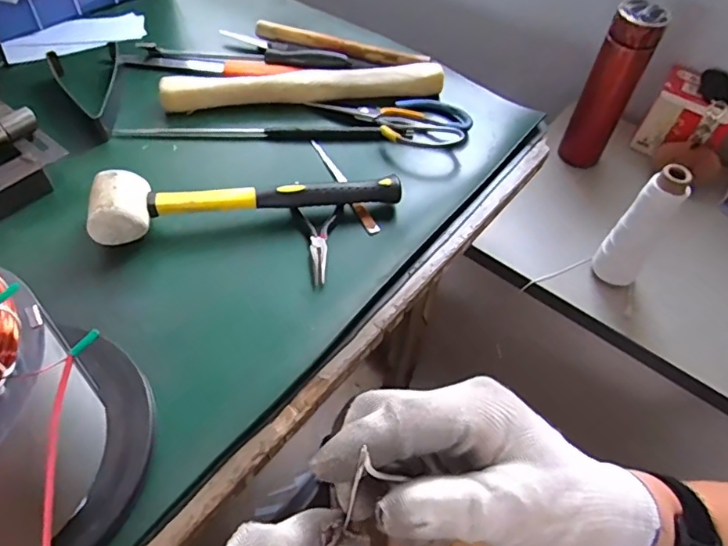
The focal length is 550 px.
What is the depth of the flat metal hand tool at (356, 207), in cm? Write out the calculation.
Opposite edges: (313, 140), (375, 234)
Real span across the line of sight: about 11.6 cm
Apparent span = sqrt((375 - 313)^2 + (234 - 140)^2) = 113 px
Depth = focal length * real span / apparent span = 550 * 11.6 / 113 = 56.5 cm
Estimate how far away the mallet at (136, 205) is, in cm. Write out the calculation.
Opposite edges: (87, 205), (397, 203)
Real span across the line of sight: about 29.4 cm
Apparent span = sqrt((397 - 87)^2 + (205 - 203)^2) = 310 px
Depth = focal length * real span / apparent span = 550 * 29.4 / 310 = 52.2 cm
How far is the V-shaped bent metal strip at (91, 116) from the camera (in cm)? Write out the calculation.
Opposite edges: (108, 43), (107, 138)
Real span across the line of sight: about 10.6 cm
Apparent span = sqrt((108 - 107)^2 + (138 - 43)^2) = 95 px
Depth = focal length * real span / apparent span = 550 * 10.6 / 95 = 61.4 cm
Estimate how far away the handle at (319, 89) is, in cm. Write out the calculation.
Opposite edges: (158, 94), (445, 80)
Real span across the line of sight: about 33.6 cm
Apparent span = sqrt((445 - 158)^2 + (94 - 80)^2) = 287 px
Depth = focal length * real span / apparent span = 550 * 33.6 / 287 = 64.4 cm
